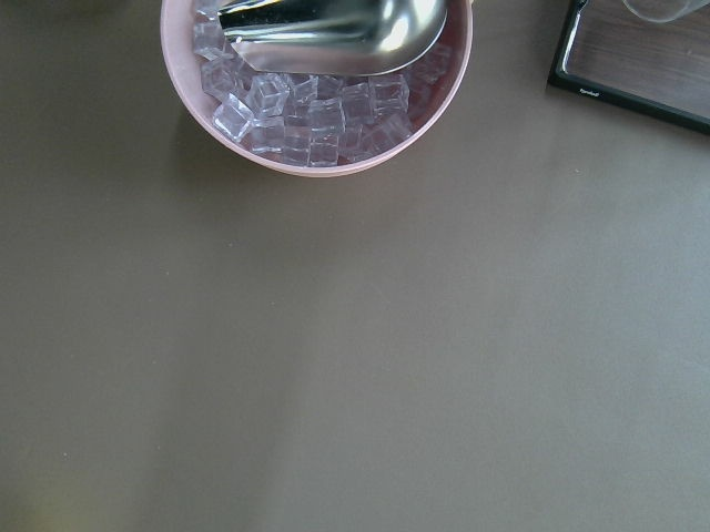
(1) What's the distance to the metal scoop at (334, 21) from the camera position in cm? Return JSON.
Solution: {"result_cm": 33}
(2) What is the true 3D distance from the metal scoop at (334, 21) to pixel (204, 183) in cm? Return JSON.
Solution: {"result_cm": 16}
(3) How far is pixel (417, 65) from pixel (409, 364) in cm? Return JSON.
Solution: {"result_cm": 22}
